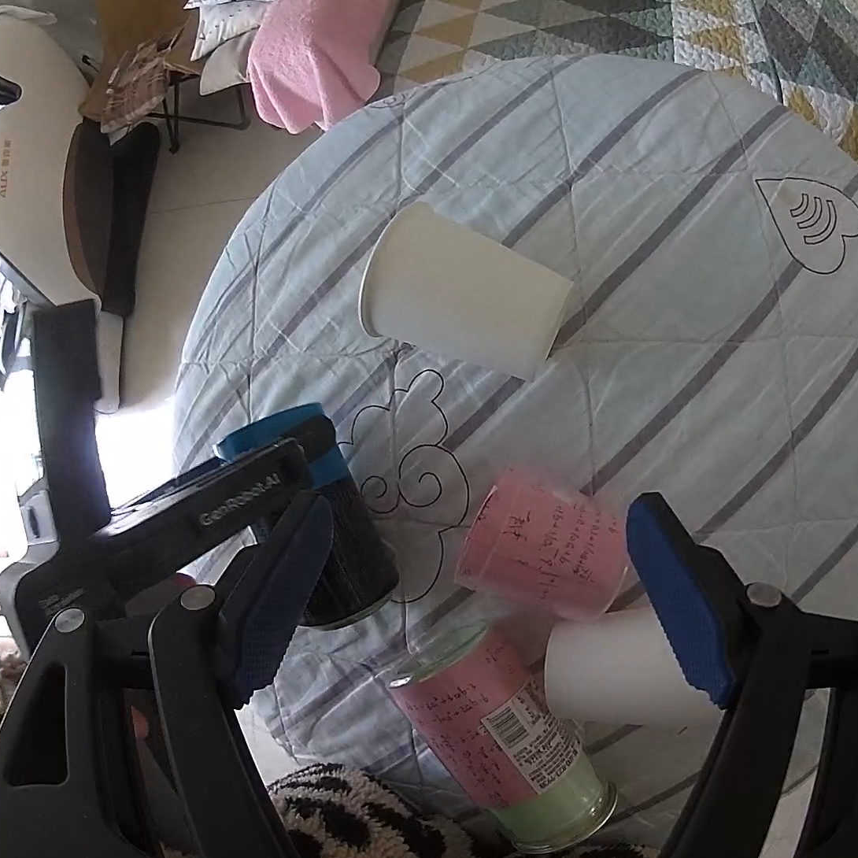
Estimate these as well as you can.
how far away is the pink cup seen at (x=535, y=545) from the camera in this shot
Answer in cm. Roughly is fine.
19 centimetres
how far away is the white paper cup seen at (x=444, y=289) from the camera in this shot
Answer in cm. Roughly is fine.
21 centimetres
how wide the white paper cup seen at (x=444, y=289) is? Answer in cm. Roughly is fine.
6 centimetres
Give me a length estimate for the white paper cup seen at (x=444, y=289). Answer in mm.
89 millimetres
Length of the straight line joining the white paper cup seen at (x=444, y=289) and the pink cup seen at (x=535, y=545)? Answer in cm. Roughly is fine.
11 centimetres
